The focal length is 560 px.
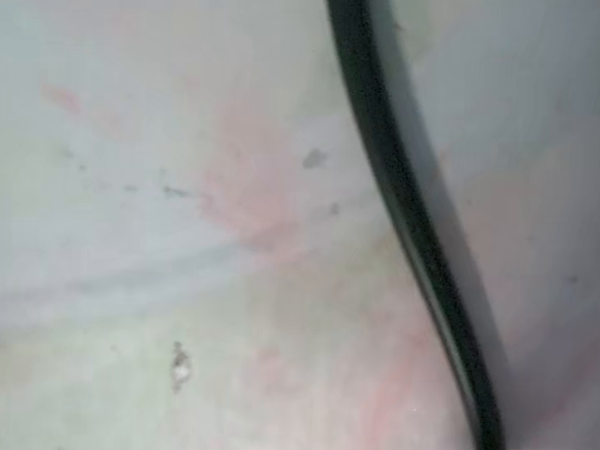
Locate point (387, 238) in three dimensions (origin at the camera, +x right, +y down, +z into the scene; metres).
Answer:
(0.013, 0.002, 0.084)

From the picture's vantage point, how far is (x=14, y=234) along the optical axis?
0.11m

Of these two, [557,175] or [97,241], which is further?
[97,241]

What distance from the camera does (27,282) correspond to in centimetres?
11.2

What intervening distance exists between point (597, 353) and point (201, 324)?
0.208 ft

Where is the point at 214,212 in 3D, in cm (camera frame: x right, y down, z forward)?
(-1.1, -0.2, 9.4)

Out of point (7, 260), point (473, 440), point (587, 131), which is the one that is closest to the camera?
point (587, 131)

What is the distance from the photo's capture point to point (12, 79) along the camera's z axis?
10.0 cm

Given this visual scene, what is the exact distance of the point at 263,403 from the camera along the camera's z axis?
0.10 meters

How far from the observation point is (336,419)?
0.320ft

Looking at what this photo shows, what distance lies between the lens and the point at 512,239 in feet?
0.25

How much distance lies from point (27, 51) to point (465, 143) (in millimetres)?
63

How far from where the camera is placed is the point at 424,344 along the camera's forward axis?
0.09m

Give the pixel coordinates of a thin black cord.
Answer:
(386, 107)

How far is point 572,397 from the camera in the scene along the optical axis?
79 millimetres

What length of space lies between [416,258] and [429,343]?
0.57 inches

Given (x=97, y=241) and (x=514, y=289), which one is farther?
(x=97, y=241)
